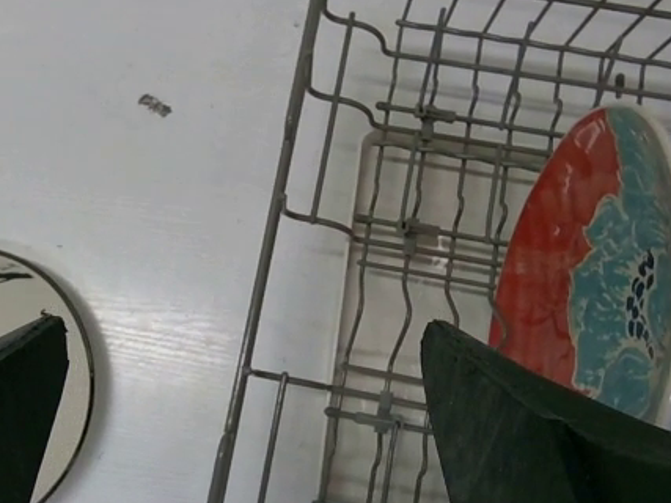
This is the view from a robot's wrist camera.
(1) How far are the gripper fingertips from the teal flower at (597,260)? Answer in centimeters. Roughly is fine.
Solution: 23
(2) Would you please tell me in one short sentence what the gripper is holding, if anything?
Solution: The gripper's jaws are open and don't appear to be holding anything.
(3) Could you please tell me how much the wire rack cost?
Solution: I'm afraid I can't tell the rack's price from a photo.
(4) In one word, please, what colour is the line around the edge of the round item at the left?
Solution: Black
